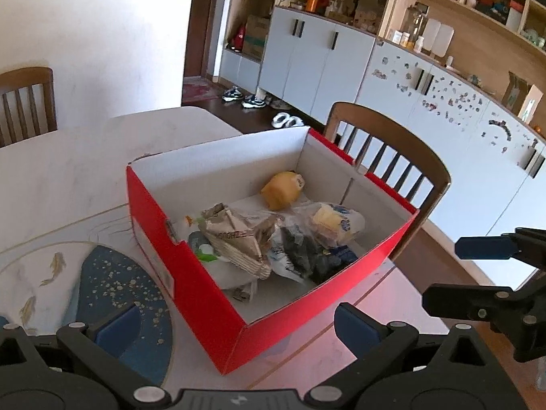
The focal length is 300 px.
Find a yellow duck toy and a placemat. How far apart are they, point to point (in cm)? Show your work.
Yellow duck toy: at (281, 189), depth ~ 41.5 cm
Placemat: at (88, 287), depth ~ 30.8 cm
Gap across the image ~ 26.0 cm
Depth gap = 41.5 - 30.8 = 10.7 cm
Distance = sqrt(gap across the image**2 + depth gap**2) = sqrt(26.0**2 + 10.7**2) = 28.1 cm
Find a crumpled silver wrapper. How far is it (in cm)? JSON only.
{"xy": [237, 239], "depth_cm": 29.0}
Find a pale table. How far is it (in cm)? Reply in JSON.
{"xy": [40, 183], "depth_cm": 41.0}
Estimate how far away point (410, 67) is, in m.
1.42
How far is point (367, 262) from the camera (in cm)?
28.3
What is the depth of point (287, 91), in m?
2.31
